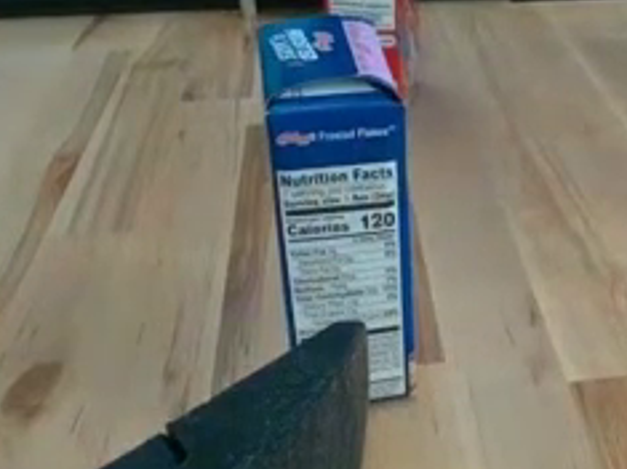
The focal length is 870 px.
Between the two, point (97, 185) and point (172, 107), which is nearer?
point (97, 185)

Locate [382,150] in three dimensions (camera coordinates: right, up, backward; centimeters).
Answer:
(2.2, 2.6, -26.4)

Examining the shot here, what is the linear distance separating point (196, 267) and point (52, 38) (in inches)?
13.79

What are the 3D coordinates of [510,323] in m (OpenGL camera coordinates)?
(0.082, -0.037, -0.352)

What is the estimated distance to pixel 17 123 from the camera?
562mm

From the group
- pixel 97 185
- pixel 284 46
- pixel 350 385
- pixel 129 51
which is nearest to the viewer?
pixel 350 385

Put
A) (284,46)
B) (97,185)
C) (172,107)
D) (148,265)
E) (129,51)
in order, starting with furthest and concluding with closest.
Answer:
1. (129,51)
2. (172,107)
3. (97,185)
4. (148,265)
5. (284,46)

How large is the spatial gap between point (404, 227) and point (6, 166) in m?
0.30

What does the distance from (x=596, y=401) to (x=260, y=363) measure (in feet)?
0.43

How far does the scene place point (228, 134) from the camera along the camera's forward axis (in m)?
0.53

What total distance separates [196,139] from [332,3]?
114 millimetres

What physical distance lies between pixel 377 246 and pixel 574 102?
0.985 ft

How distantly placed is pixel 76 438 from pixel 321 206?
4.99 inches

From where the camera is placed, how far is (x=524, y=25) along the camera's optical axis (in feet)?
2.16

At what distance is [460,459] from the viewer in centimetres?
29.5

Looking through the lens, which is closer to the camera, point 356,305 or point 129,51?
point 356,305

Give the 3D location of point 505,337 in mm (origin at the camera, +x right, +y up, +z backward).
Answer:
(78, -42, -346)

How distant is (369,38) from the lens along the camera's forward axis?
11.33 inches

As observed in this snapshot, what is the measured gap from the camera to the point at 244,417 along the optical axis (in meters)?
0.08

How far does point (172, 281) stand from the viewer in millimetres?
405

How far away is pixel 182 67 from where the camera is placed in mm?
622

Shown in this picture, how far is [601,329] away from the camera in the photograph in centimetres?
34.2
